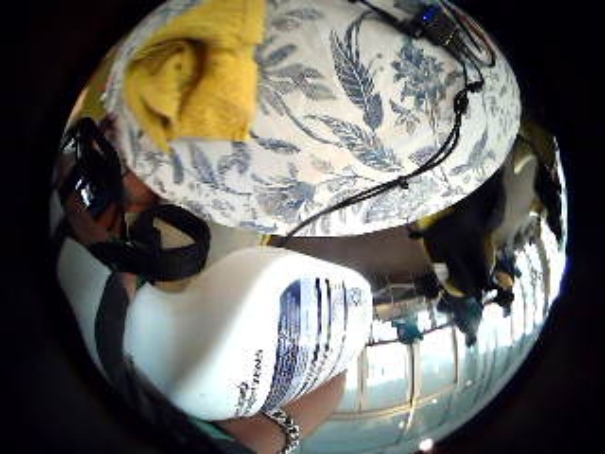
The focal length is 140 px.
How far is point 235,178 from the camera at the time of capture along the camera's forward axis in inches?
6.84

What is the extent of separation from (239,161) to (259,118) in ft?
0.194

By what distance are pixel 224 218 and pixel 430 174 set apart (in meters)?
0.322

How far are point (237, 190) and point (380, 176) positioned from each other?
0.189 meters

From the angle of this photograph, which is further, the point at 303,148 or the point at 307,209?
the point at 307,209

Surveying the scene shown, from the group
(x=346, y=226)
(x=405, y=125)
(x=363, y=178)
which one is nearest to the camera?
(x=405, y=125)

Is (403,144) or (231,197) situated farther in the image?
(231,197)

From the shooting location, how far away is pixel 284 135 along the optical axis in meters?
0.133

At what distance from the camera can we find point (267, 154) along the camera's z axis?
0.489 feet

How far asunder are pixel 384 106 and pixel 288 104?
9.3 centimetres

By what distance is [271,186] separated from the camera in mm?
179

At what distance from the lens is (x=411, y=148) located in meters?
0.125

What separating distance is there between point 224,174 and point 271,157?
73mm

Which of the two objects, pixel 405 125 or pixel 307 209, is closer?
pixel 405 125

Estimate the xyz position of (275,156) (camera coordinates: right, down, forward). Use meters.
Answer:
(-0.036, -0.070, 0.150)

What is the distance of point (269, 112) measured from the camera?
0.385 ft

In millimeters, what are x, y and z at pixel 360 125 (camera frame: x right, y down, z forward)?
(52, -92, 120)

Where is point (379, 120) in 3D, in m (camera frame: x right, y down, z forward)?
(0.071, -0.097, 0.113)

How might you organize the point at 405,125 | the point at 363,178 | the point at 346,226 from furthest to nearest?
the point at 346,226, the point at 363,178, the point at 405,125

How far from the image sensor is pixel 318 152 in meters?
0.144

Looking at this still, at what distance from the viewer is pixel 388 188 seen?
15.6cm

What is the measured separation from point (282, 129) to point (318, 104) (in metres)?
0.043

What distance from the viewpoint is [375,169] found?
149 mm
